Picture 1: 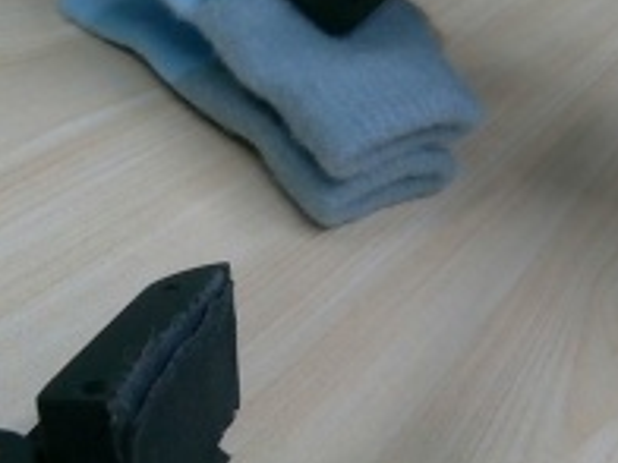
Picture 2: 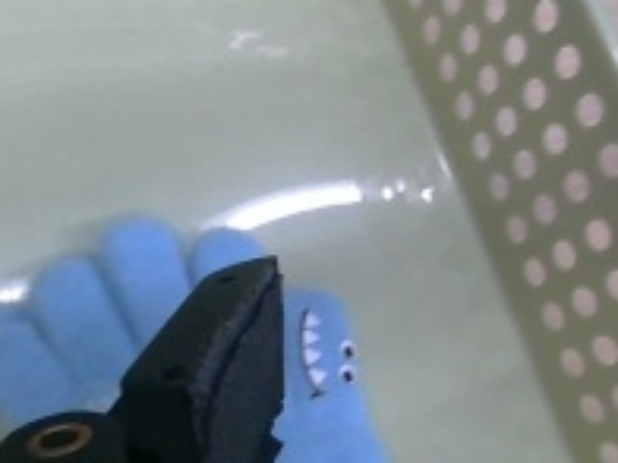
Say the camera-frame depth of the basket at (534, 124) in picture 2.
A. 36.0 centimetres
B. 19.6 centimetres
B.

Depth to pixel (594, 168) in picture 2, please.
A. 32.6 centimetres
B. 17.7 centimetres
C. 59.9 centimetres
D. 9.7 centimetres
B.

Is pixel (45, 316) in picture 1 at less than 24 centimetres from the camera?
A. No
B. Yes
B.

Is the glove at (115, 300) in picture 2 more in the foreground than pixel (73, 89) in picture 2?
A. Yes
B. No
A.

